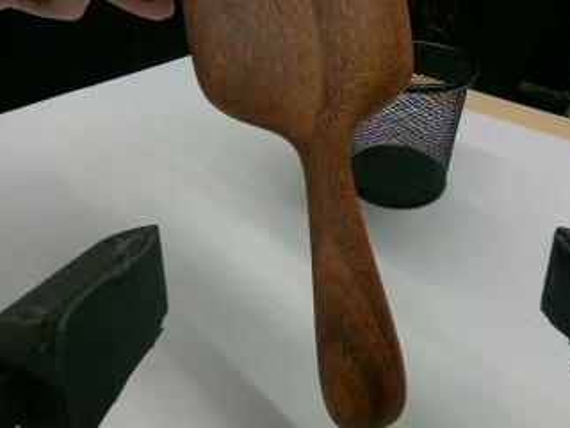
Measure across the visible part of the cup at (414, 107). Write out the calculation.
Actual size ~ 12.5 cm
Endpoints: (386, 206), (434, 43)
Size in pixels = sqrt((434 - 386)**2 + (206 - 43)**2) = 170 px
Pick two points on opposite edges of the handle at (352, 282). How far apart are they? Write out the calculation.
Actual size ~ 2.3 cm
Endpoints: (314, 288), (379, 279)
Size in pixels = sqrt((379 - 314)**2 + (288 - 279)**2) = 66 px
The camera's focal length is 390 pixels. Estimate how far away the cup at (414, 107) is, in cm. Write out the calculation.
Depth = focal length * actual size / size in pixels = 390 * 12.5 / 170 = 28.7 cm
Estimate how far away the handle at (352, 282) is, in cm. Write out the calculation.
Depth = focal length * actual size / size in pixels = 390 * 2.3 / 66 = 13.6 cm
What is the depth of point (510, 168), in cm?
33.4
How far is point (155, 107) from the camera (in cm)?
42.5
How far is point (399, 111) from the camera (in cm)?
24.6
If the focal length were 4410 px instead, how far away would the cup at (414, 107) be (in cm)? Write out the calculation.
Depth = focal length * actual size / size in pixels = 4410 * 12.5 / 170 = 324.3 cm
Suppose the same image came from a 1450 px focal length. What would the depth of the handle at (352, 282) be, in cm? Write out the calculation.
Depth = focal length * actual size / size in pixels = 1450 * 2.3 / 66 = 50.5 cm
